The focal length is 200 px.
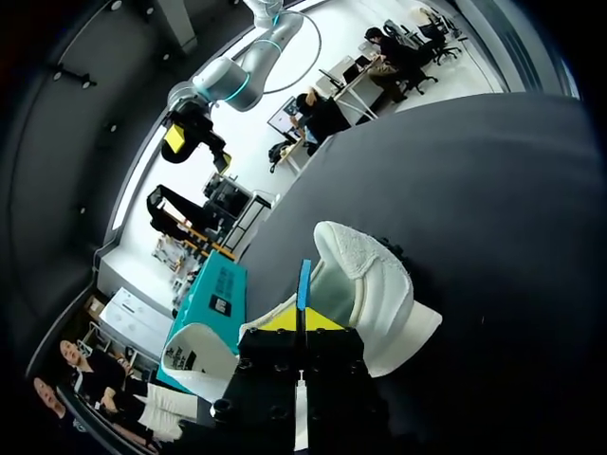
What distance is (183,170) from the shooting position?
2612 mm

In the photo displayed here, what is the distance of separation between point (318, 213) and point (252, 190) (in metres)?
2.700

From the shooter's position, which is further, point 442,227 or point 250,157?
point 250,157

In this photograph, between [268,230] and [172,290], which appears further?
[172,290]

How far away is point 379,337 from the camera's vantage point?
0.105 metres

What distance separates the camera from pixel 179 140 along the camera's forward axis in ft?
0.677

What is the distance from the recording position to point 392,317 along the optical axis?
103 millimetres

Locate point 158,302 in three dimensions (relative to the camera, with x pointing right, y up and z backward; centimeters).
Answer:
(-239.8, -118.1, -257.5)

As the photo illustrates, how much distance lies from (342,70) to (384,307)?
375.1cm

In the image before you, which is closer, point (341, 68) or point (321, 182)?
point (321, 182)

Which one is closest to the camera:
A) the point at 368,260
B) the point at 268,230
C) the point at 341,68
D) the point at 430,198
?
the point at 368,260

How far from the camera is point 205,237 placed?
230.2 cm

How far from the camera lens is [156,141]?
2.115 meters

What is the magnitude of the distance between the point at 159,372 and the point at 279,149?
9.438ft

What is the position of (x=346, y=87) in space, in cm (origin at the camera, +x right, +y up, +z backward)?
(65.0, 211.0, -231.0)

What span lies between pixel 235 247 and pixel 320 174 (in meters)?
2.869

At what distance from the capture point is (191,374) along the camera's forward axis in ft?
0.278

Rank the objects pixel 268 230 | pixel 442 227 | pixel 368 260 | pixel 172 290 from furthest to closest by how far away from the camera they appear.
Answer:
pixel 172 290, pixel 268 230, pixel 442 227, pixel 368 260

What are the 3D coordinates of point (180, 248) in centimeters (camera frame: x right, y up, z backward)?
(-205.1, -27.8, -293.8)

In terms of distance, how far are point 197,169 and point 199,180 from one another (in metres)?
0.183

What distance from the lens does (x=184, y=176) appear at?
8.674 feet

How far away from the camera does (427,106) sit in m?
0.308

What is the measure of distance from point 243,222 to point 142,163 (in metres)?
1.907
